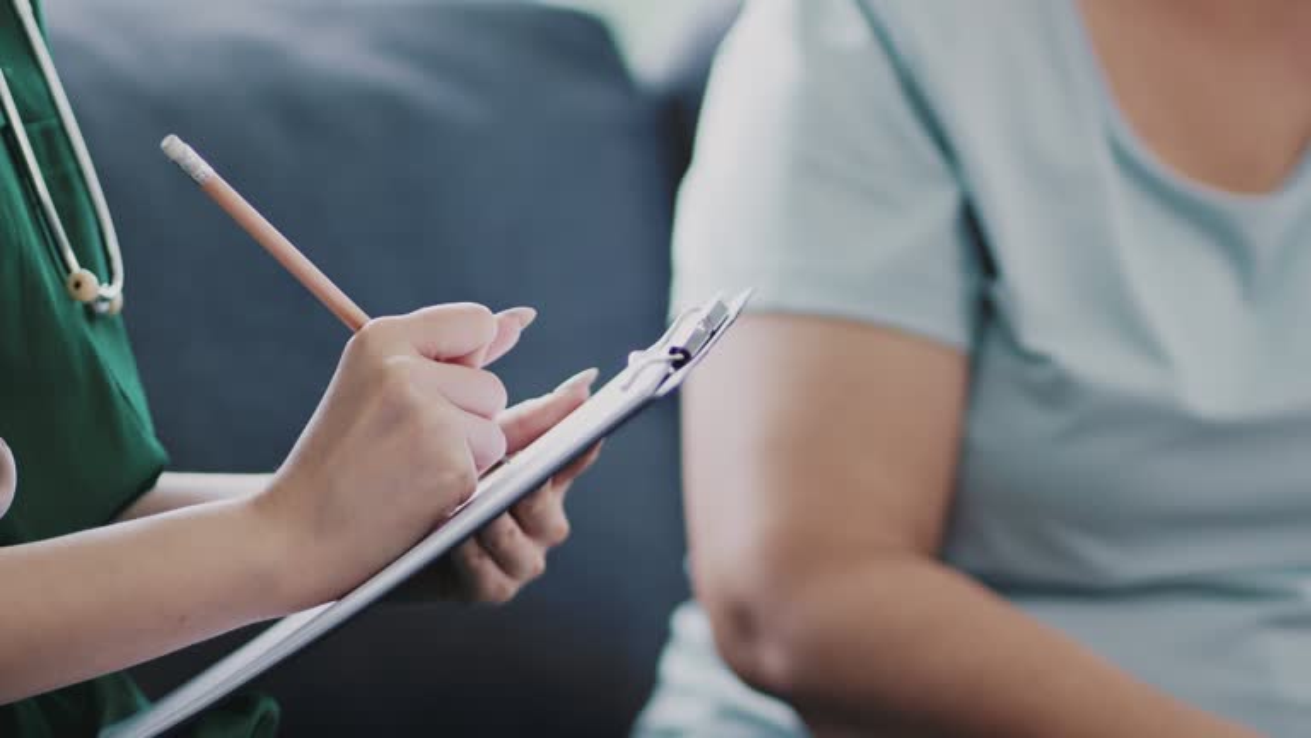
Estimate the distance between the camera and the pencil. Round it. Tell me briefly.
95 cm from the camera.
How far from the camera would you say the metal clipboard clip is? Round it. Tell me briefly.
95 cm or so.
